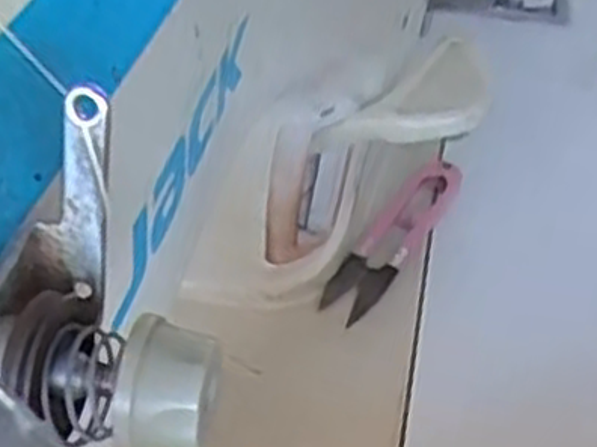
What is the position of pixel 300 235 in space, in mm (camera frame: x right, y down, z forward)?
(1, 5, 392)

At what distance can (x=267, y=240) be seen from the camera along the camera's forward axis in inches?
15.03

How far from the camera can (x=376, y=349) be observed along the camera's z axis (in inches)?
15.49

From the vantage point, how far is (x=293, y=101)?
1.072 feet

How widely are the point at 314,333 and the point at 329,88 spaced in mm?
102

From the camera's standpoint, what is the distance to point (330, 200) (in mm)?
382

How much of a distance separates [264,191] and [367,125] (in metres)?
0.04

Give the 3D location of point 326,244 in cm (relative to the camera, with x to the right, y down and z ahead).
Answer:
(1.0, 0.8, 39.4)

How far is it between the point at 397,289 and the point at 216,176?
91 millimetres

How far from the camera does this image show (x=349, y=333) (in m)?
0.40

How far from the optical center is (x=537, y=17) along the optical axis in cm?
56.9

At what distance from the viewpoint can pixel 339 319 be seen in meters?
0.40

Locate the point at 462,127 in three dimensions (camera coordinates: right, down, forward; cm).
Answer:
(5.0, -2.9, 33.7)

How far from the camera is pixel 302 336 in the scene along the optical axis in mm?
394

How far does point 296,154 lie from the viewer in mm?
352
